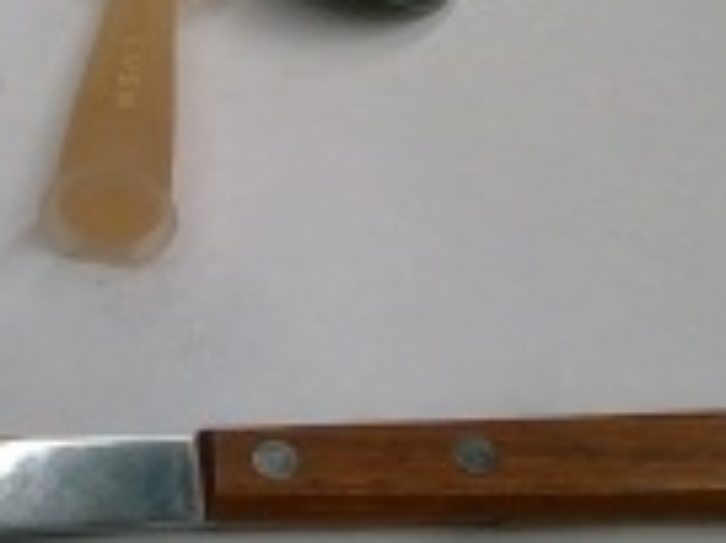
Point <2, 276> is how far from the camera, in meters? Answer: 0.177 meters.
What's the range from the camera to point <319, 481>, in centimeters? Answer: 15.6 centimeters.
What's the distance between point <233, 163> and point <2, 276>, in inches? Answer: 1.9 inches.
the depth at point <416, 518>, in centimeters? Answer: 16.0 centimeters.
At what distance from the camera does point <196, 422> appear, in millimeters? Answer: 168 millimeters.
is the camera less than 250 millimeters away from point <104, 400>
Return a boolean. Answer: True
